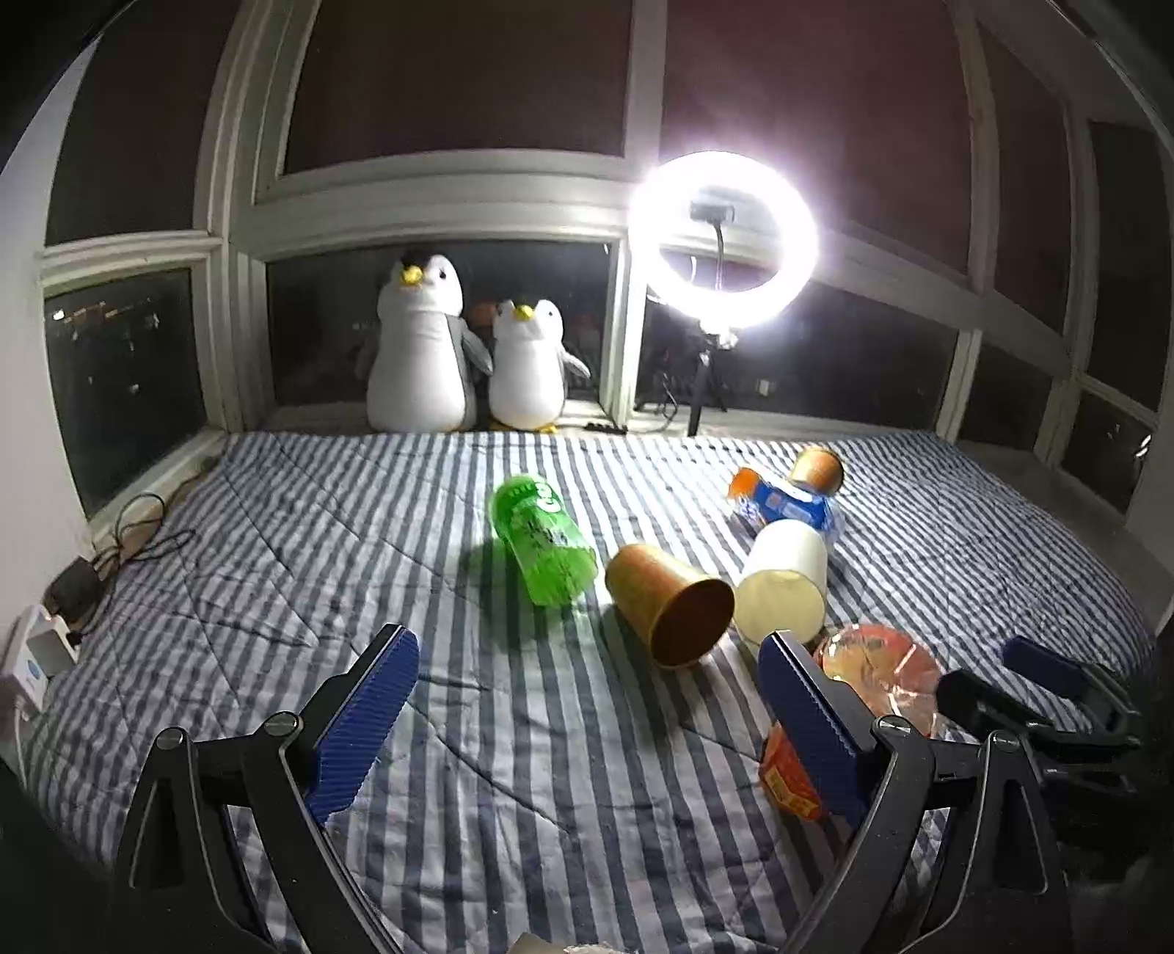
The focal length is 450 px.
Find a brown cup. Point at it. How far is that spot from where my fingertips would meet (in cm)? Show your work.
Where the fingertips would meet: pixel (588, 618), depth ~ 13.1 cm
Brown cup: pixel (650, 584), depth ~ 31.0 cm
Ahead = object depth - fingertip depth = 31.0 - 13.1 = 17.9 cm
Right of the fingertips ~ 4.3 cm
Down from the fingertips ~ 2.4 cm
Straight-line distance = sqrt(ahead**2 + right**2 + down**2) = sqrt(17.9**2 + 4.3**2 + 2.4**2) = 18.6 cm
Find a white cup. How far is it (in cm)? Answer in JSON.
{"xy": [780, 591], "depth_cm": 31.6}
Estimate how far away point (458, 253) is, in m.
0.669
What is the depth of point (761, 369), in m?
0.844
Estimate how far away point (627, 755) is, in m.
0.246
